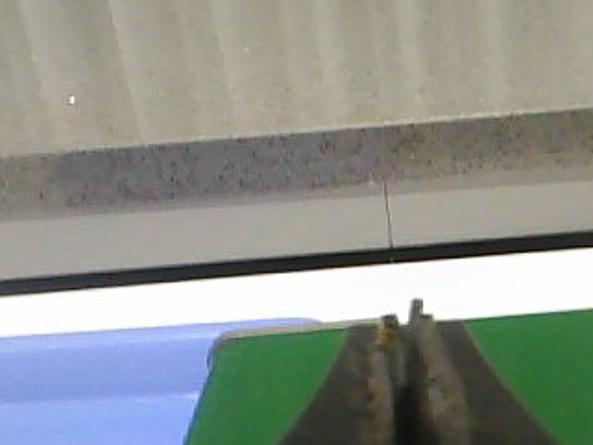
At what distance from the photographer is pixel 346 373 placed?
4.12 inches

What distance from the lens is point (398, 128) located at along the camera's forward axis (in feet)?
1.808

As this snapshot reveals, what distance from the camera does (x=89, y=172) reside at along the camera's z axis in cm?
58.9

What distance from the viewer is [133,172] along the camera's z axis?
1.921 ft

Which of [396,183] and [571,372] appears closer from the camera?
[571,372]

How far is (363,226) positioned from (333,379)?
0.488 meters

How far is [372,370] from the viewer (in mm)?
105

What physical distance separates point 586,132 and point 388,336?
18.04 inches

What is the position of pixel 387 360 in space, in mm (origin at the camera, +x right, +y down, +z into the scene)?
(11, 16, 108)

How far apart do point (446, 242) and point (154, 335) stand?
206mm

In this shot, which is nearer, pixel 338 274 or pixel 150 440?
pixel 150 440

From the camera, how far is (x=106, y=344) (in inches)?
19.14

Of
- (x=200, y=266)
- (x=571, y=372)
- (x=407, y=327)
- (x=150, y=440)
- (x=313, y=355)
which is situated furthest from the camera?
(x=200, y=266)

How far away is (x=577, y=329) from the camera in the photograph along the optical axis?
36.2 cm

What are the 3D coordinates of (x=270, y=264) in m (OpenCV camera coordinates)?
(-0.017, 0.028, 0.611)

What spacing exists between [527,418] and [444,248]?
20.05 inches

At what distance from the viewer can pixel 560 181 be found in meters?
0.562

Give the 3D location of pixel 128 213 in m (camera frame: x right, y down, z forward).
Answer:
(-0.107, -0.006, 0.601)

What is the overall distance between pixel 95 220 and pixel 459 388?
530mm

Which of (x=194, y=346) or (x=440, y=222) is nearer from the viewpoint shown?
(x=194, y=346)

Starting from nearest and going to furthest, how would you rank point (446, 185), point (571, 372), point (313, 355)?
point (571, 372) → point (313, 355) → point (446, 185)

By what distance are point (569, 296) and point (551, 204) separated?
7.8 centimetres

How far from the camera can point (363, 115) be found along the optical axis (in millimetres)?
570
